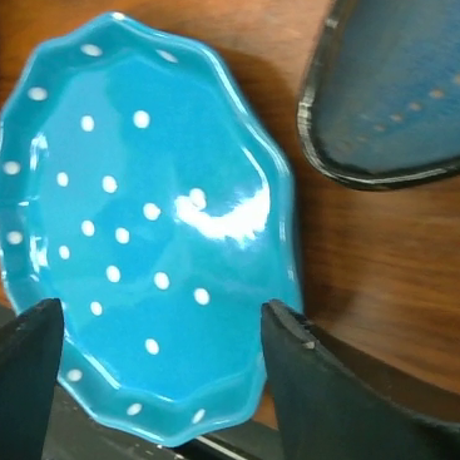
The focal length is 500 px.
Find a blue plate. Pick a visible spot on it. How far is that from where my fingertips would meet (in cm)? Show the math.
Where the fingertips would meet: at (159, 309), depth: about 14.9 cm
Blue plate: at (142, 194), depth: about 23.1 cm
Ahead = object depth - fingertip depth = 23.1 - 14.9 = 8.2 cm
Right of the fingertips: about -0.9 cm
Down from the fingertips: about -4.3 cm
Straight-line distance = sqrt(ahead^2 + right^2 + down^2) = sqrt(8.2^2 + (-0.9)^2 + (-4.3)^2) = 9.3 cm
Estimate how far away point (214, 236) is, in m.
0.21
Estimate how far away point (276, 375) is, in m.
0.13
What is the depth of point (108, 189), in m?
0.24
